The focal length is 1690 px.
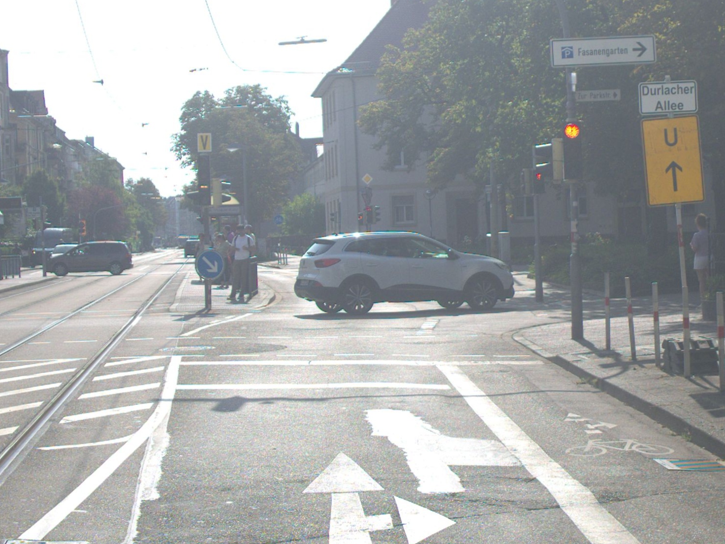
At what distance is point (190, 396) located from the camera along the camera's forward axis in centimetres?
1653

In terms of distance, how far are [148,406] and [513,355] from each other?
25.4 ft

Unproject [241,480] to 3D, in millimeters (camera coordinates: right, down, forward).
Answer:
(-779, 1336, 10898)

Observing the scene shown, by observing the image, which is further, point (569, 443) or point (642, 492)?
point (569, 443)

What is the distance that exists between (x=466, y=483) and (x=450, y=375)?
8.02 m

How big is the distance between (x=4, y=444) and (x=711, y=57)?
19.7 metres

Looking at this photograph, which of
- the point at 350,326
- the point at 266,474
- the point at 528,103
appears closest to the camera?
the point at 266,474

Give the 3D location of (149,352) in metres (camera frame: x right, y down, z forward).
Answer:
(-2.84, 1.07, 22.55)

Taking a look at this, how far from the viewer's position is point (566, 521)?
30.6ft

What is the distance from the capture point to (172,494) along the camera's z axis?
1042 cm

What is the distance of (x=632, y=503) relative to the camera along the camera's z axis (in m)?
9.98

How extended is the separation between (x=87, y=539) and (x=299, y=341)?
15784 mm

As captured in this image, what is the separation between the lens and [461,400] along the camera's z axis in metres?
16.2

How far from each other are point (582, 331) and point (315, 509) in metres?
16.5

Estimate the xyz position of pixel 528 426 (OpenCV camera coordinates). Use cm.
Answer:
(138, 128, 1399)

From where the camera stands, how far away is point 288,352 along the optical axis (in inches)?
882

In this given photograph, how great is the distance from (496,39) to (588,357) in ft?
80.6

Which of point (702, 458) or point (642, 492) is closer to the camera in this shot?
point (642, 492)

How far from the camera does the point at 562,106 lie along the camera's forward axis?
42553mm

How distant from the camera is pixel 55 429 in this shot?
1334 centimetres

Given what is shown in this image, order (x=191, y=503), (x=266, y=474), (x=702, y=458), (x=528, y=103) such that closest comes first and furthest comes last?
(x=191, y=503) < (x=266, y=474) < (x=702, y=458) < (x=528, y=103)

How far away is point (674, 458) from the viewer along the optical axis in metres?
12.0

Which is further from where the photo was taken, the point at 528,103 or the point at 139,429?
the point at 528,103
